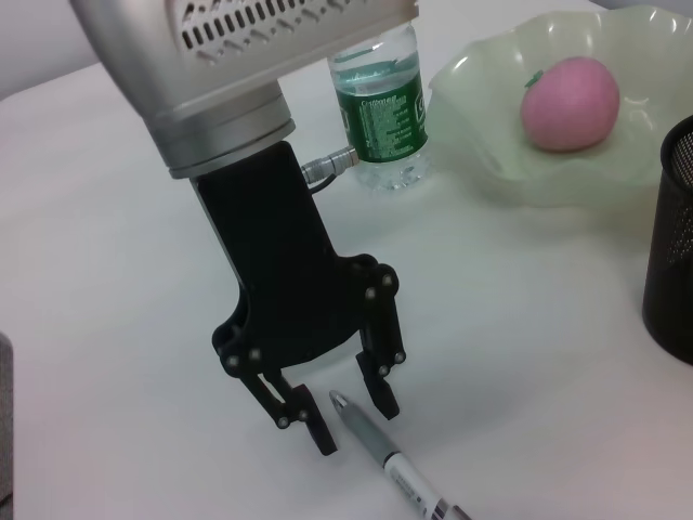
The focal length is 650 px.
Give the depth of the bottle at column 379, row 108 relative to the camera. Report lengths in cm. That's 43.4 cm.
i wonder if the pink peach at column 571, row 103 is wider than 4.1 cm Yep.
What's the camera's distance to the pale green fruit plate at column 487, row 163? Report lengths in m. Roughly 0.417 m from the viewpoint.
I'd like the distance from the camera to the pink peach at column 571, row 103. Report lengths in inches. 17.2 in, roughly.
